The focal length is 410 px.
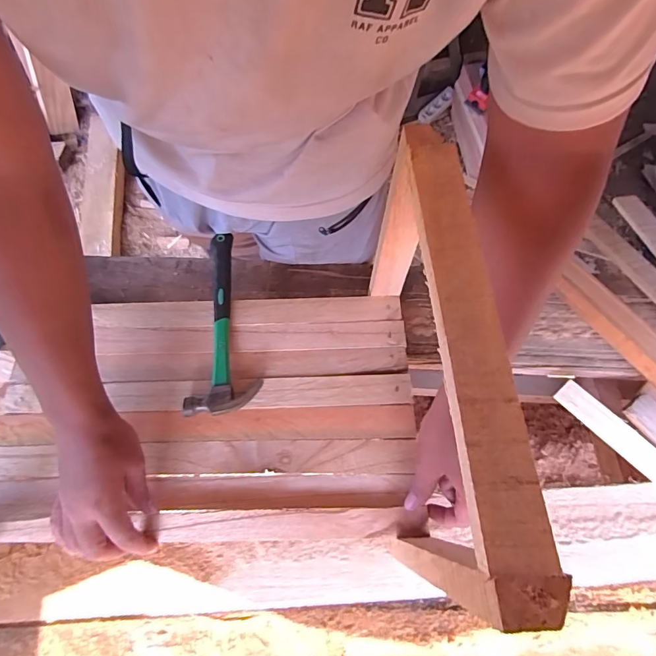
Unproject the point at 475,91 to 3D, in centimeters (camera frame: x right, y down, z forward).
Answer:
(48.1, -78.8, 137.7)

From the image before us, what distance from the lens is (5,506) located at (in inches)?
17.87

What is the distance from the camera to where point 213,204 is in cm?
53.2

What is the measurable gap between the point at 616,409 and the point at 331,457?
364 mm

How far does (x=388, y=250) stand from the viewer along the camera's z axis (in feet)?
1.557

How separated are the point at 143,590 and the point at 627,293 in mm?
749

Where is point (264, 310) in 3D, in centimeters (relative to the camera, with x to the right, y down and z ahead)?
(-9.1, -2.5, 56.8)

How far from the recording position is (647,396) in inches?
21.28

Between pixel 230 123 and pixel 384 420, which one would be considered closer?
pixel 230 123

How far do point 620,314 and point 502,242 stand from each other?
31.9cm

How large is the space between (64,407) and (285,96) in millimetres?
344

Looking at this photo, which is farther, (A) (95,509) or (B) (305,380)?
(B) (305,380)

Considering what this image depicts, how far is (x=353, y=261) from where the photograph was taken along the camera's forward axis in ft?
2.038

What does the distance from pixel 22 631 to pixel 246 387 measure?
0.352 meters

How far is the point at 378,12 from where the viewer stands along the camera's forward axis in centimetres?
23.9

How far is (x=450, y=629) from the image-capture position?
45.5cm

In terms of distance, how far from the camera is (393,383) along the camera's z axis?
1.717 ft

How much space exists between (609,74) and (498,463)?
0.798 ft

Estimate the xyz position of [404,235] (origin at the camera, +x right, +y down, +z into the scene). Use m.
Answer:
(0.080, -0.100, 0.446)

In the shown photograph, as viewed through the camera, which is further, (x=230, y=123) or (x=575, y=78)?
(x=230, y=123)

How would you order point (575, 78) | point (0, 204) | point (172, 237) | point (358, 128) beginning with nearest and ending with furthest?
point (575, 78) → point (0, 204) → point (358, 128) → point (172, 237)

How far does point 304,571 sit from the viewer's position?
0.473 metres

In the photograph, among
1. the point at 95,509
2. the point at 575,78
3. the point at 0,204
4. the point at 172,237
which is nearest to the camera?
the point at 575,78
